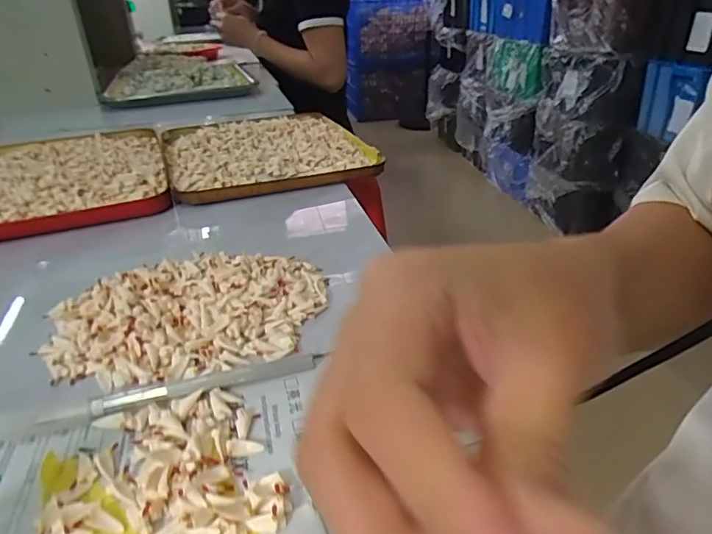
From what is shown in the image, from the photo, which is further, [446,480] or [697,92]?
[697,92]

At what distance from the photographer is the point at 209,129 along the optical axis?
1.854ft

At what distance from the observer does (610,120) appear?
1923 millimetres

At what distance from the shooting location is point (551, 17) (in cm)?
218.0

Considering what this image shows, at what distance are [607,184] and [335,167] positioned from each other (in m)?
1.879

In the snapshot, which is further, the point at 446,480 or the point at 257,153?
the point at 257,153

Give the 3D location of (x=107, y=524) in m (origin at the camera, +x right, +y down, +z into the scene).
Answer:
(-0.088, 0.091, 0.180)

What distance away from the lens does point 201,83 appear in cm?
99.9

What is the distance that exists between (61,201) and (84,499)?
0.313 m

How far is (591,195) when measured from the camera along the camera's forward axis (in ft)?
6.875

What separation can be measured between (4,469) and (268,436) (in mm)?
106

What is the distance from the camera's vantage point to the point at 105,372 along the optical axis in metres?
0.244

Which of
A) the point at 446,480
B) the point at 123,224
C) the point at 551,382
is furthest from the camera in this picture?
the point at 123,224

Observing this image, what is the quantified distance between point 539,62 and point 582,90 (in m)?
0.427

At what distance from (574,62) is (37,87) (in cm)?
189.8

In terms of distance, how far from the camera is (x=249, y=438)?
0.693 ft

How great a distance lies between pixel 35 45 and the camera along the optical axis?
2.703 ft

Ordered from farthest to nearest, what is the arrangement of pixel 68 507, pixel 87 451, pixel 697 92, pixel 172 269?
pixel 697 92 → pixel 172 269 → pixel 87 451 → pixel 68 507

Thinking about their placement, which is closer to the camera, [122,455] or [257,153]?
[122,455]

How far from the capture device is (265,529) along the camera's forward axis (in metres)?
0.174

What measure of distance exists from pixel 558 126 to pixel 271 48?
136.9 cm

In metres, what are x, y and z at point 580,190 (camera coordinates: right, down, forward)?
(0.945, -0.320, 2.125)

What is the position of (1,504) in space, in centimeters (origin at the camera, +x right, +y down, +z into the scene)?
(-13.5, 9.0, 19.2)
